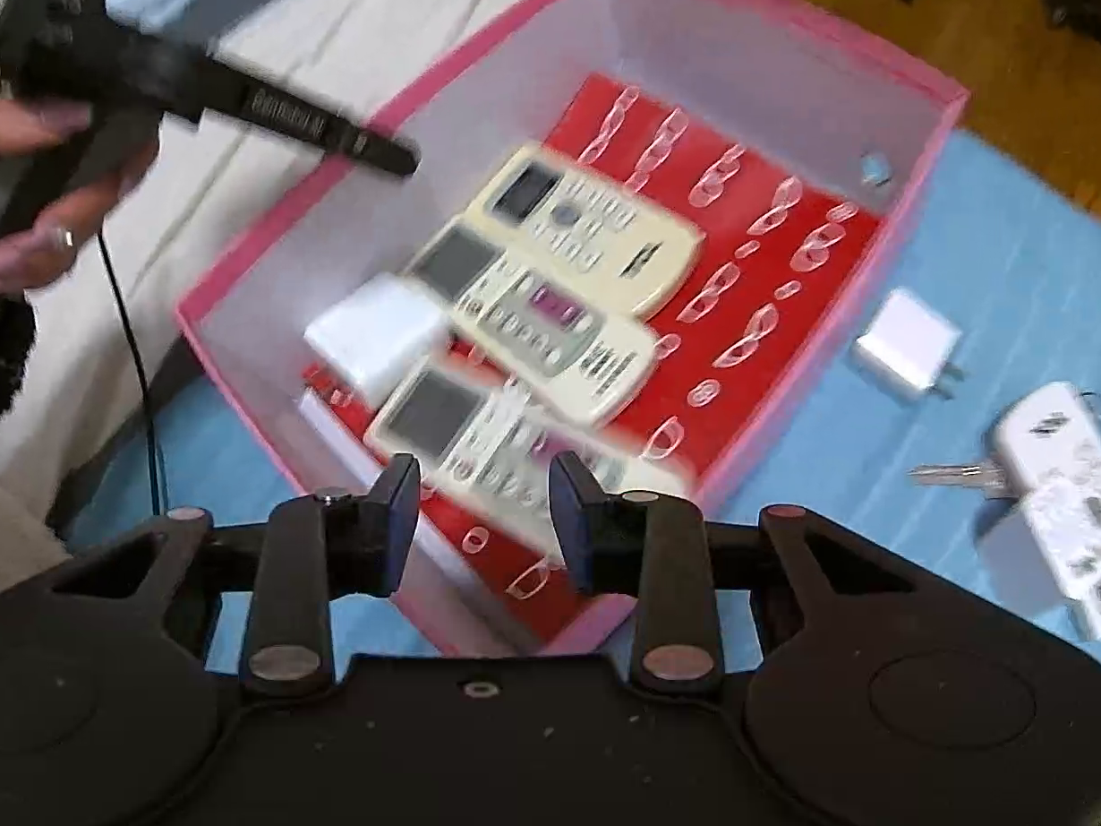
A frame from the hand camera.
Taking the white charger block near (377, 339) as the fixed target, in which direction, right or left, must the white plug adapter travel within the frame?
Left.

Assess: is the white charger block near (377, 339) too wide for a finger spread of 3.4 centimetres?
Yes.

